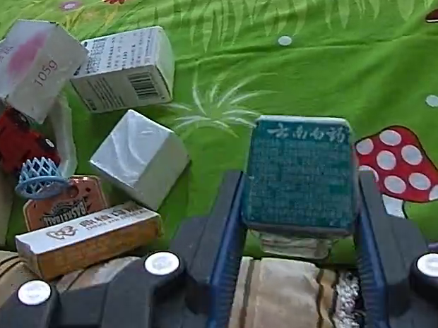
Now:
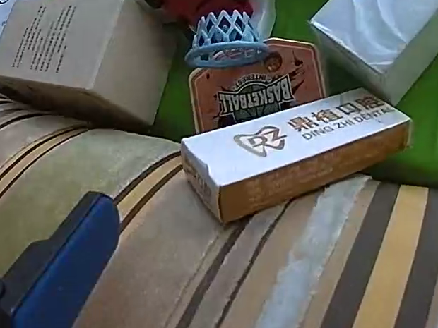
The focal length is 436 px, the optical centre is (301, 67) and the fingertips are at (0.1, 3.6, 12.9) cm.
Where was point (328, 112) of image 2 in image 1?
[105, 215]
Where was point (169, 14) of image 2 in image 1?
[6, 165]
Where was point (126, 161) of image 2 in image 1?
out of view
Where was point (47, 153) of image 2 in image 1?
out of view
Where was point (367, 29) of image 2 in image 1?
[122, 161]
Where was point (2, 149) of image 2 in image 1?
out of view
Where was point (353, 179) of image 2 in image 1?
[125, 256]
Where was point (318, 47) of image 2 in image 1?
[100, 178]
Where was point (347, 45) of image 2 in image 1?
[111, 173]
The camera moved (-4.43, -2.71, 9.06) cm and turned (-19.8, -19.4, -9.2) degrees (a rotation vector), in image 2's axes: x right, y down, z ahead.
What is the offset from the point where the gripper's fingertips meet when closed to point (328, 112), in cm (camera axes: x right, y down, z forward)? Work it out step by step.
Same point in image 1: (105, 215)
Lens distortion: too large to triangulate
Depth ≈ 15.8 cm
Right of the camera = (x − centre x) × depth ÷ focal length = (328 − 301) × 15.8 ÷ 436 = 1.0 cm
Down from the camera = (y − centre y) × depth ÷ focal length = (112 − 67) × 15.8 ÷ 436 = 1.6 cm
From the fingertips = (right, down, depth) − fingertips = (1.0, 1.6, 15.8) − (0.1, 3.6, 12.9) = (0.9, -2.0, 2.9) cm
Between the fingers? no
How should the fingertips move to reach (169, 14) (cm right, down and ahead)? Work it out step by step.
Same point in image 1: (6, 165)
Lens distortion: too large to triangulate
Depth ≈ 20.5 cm
Right of the camera ≈ -6.4 cm
Down from the camera ≈ -2.6 cm
From the fingertips = (right, down, depth) − fingertips = (-6.4, -2.6, 20.5) − (0.1, 3.6, 12.9) = (-6.5, -6.2, 7.6) cm
Between the fingers? no
